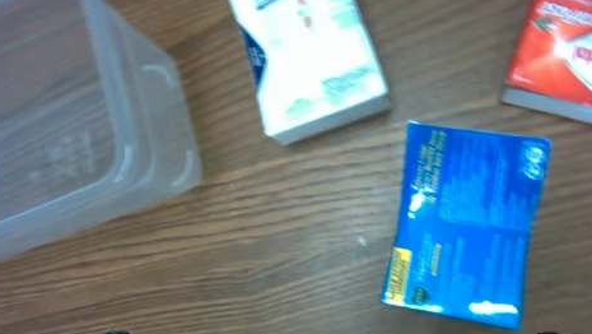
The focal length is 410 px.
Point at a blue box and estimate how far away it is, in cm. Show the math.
Position in the image: (475, 171)
Endpoints: (452, 317), (480, 131)
Span in pixels = sqrt((480 - 452)^2 + (317 - 131)^2) = 188 px
Actual span ≈ 10.9 cm
Depth = focal length * actual span / span in pixels = 410 * 10.9 / 188 = 23.8 cm
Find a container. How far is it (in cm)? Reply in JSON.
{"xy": [59, 145], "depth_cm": 34.2}
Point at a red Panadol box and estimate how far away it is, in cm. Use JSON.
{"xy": [582, 63], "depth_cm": 23.1}
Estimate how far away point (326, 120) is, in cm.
26.2
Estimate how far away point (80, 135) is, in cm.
33.7
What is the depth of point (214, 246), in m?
0.31
